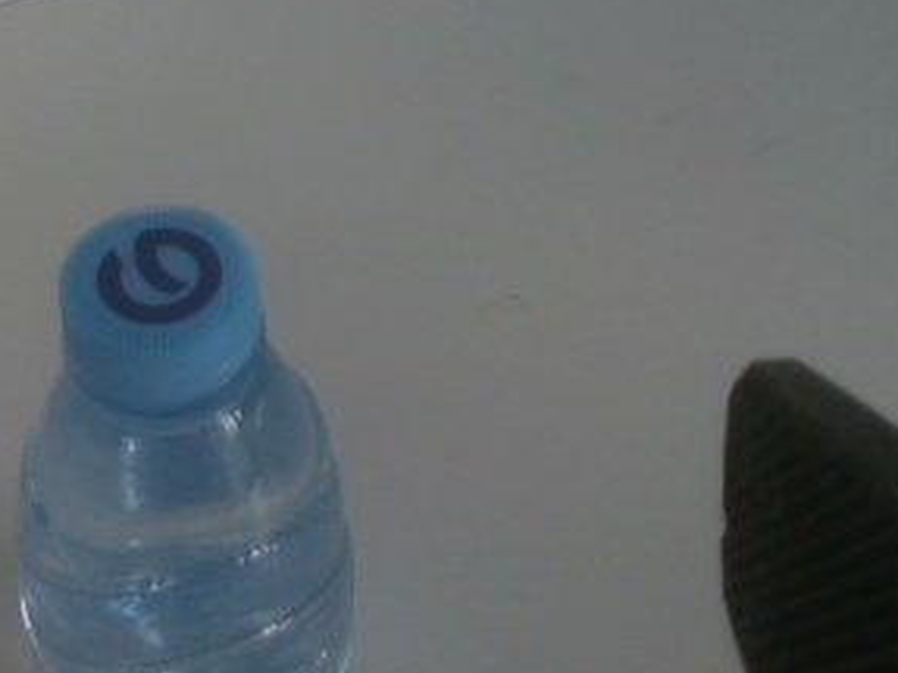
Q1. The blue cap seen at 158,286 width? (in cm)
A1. 3.1 cm.

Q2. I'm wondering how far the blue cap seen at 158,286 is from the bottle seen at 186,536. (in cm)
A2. 4.9 cm.

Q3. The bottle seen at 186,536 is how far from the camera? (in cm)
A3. 24.0 cm.

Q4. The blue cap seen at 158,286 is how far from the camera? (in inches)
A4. 8.6 in.

